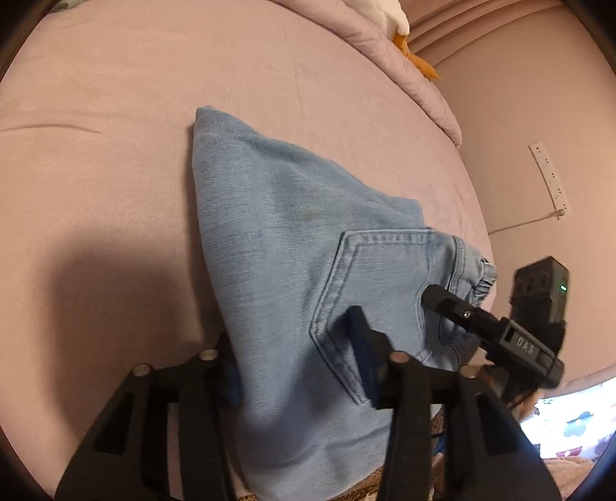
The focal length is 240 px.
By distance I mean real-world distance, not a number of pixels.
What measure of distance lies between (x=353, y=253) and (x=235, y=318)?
7.0 cm

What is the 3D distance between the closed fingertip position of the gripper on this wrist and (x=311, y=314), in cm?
2.0

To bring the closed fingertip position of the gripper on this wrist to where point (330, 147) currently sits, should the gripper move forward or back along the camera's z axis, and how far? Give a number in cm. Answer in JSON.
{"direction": "forward", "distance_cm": 7.6}

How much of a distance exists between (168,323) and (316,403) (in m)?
0.082

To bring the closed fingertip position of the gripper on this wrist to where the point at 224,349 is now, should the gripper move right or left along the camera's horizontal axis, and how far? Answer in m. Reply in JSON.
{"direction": "left", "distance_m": 0.032}

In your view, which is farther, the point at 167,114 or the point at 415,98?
the point at 415,98

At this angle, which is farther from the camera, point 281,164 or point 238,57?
point 238,57

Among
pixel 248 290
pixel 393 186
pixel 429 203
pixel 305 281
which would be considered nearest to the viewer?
pixel 248 290

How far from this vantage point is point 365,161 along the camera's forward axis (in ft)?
0.791

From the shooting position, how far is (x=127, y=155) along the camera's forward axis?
0.308 ft

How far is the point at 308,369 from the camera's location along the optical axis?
0.345 ft

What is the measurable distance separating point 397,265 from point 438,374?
8.4 cm

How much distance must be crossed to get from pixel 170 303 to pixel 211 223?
4.3 cm

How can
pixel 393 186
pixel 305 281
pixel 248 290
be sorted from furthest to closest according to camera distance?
pixel 393 186 → pixel 305 281 → pixel 248 290

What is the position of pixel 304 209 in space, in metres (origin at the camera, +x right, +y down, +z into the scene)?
(-0.002, -0.022, 0.117)

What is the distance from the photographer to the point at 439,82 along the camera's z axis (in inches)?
43.61

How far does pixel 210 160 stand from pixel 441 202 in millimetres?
405

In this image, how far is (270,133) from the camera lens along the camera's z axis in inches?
6.49

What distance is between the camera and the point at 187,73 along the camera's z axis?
0.129m

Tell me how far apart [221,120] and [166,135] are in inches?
1.66

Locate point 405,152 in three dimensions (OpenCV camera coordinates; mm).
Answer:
(156, -165, 338)

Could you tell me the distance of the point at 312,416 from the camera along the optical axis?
101mm

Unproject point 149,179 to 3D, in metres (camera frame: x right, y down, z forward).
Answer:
(-0.086, -0.040, 0.101)

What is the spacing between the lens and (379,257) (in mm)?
135

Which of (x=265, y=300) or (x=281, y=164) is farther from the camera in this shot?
(x=281, y=164)

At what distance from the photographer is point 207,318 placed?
0.341 ft

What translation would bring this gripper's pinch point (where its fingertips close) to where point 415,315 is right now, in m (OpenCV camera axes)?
(0.077, 0.009, 0.024)
